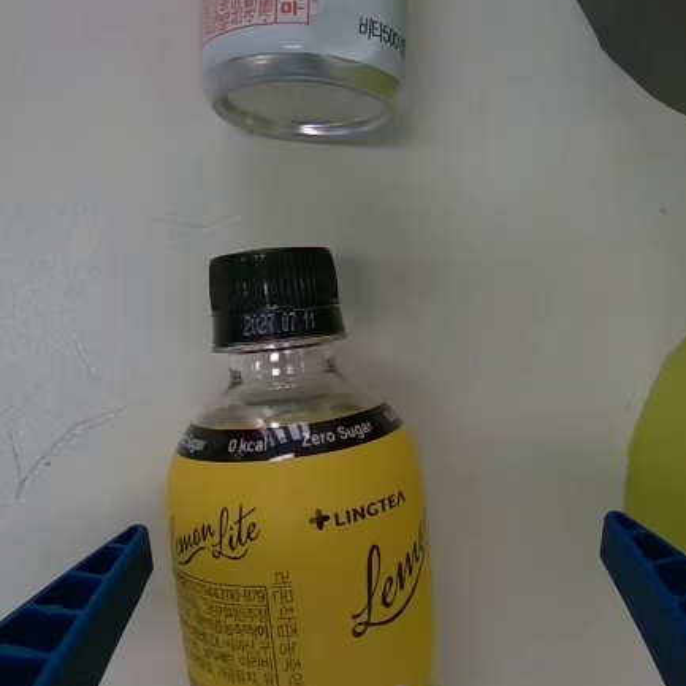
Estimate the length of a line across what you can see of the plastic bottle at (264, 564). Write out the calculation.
Real span ≈ 5.8 cm
Edge pixels: (172, 574), (428, 547)
Apparent span = √((428 − 172)² + (574 − 547)²) = 257 px
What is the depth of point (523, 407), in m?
0.21
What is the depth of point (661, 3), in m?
0.18
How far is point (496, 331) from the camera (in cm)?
20.6
